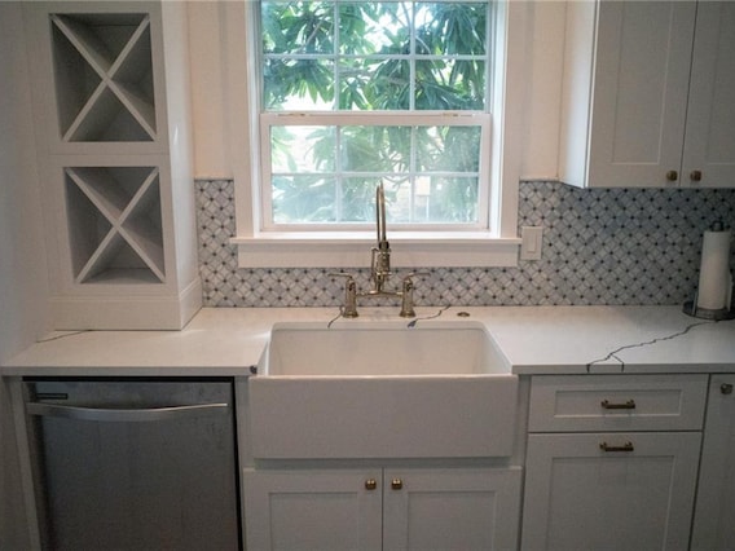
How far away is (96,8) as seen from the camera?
1.75m

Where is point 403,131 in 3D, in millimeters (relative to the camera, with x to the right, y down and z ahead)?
(131, -530, 2211)

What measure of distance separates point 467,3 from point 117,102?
1.26 m

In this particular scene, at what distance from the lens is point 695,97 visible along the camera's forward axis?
5.93 feet

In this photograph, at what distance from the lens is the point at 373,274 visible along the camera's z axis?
6.80ft

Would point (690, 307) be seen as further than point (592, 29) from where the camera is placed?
Yes

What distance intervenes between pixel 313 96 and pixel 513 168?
2.50 feet

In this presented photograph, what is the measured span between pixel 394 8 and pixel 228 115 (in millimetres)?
702

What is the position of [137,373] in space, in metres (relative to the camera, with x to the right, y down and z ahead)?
(-0.63, 0.27, 1.64)

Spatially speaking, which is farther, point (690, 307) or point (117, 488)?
point (690, 307)

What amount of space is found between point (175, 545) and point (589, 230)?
67.5 inches

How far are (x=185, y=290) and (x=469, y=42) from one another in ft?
4.36

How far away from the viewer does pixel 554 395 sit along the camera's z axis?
1680mm

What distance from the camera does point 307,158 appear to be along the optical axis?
2223mm

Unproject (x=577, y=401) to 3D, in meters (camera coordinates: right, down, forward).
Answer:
(0.59, 0.35, 1.69)

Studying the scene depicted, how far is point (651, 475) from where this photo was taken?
173cm

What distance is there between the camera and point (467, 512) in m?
1.75

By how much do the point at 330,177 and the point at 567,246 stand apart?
906 mm

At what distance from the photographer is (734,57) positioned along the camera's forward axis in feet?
5.87

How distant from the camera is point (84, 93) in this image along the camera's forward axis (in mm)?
1964

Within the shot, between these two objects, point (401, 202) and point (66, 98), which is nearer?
point (66, 98)
